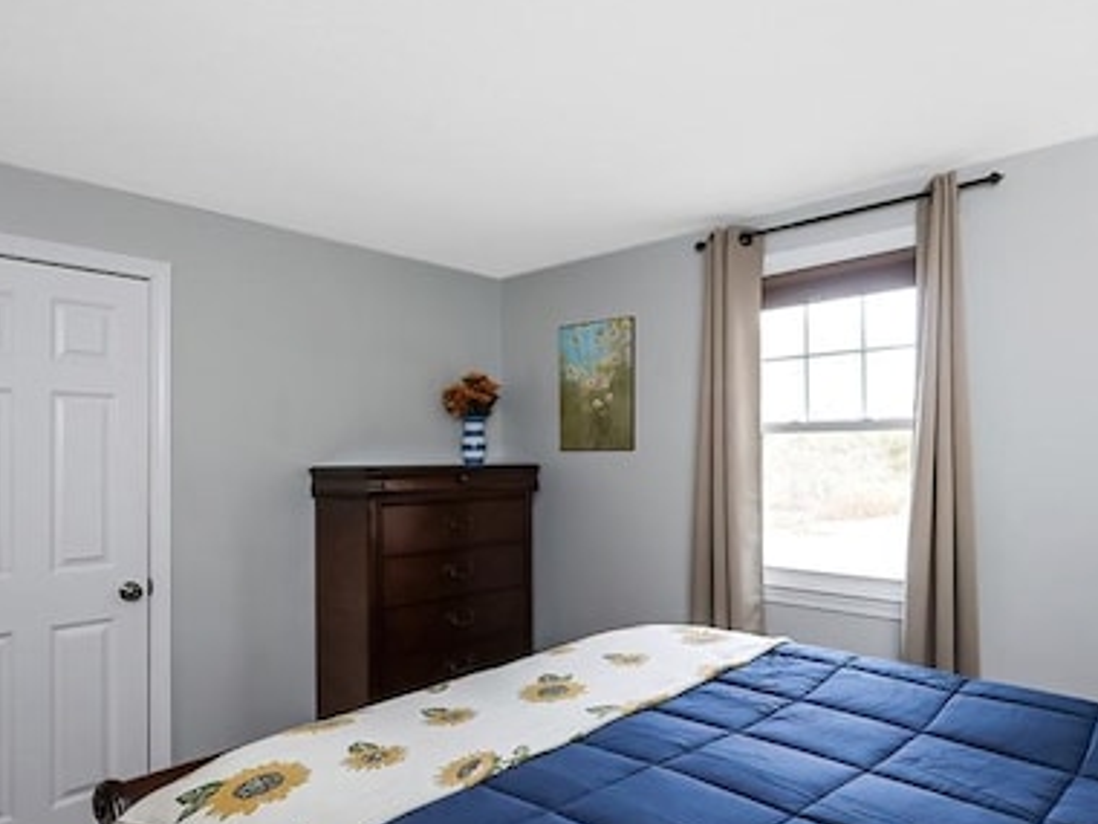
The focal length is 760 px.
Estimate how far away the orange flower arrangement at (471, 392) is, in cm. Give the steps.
Endpoints: (440, 395), (500, 395)
Physical size: about 31.1 cm
Size in the image = 500 - 440 = 60 px
Depth = focal length * physical size / size in the image = 760 * 31.1 / 60 = 393.9 cm
